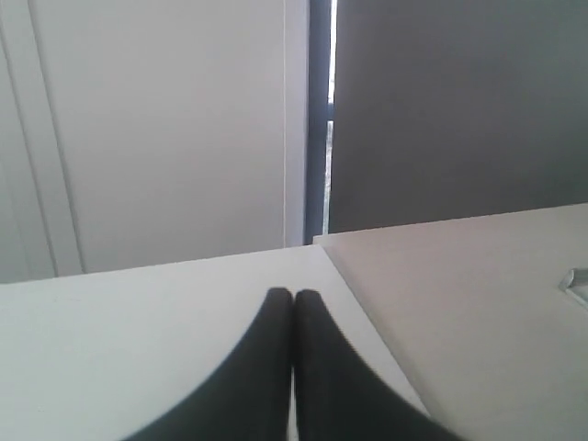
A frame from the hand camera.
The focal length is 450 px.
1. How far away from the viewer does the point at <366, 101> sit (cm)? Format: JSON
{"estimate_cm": 100.2}
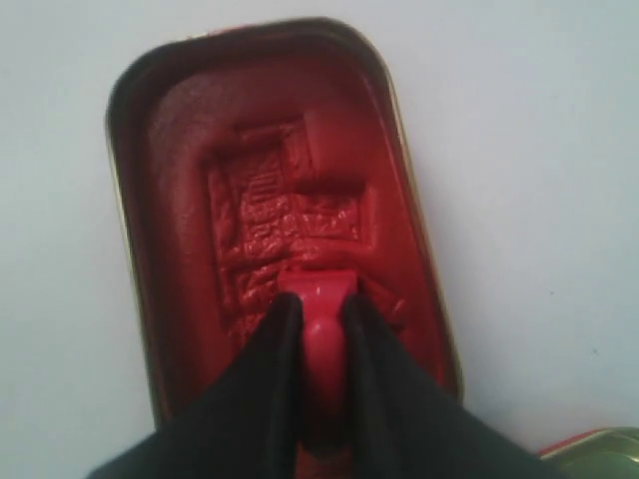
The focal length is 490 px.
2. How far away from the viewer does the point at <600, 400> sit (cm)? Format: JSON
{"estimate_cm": 14.6}
